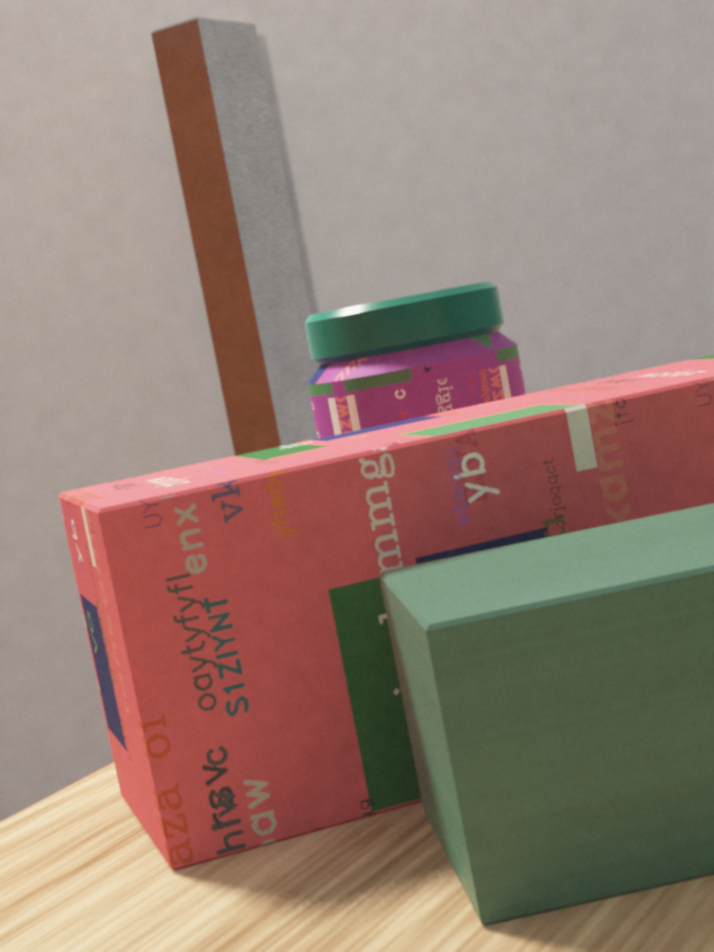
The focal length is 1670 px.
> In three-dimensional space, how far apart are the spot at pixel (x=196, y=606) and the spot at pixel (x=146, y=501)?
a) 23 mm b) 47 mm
a) 23 mm
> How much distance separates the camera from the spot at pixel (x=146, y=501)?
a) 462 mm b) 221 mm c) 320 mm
c) 320 mm
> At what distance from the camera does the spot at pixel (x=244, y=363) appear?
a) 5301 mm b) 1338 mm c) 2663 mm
c) 2663 mm
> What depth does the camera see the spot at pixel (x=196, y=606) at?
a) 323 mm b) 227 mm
a) 323 mm
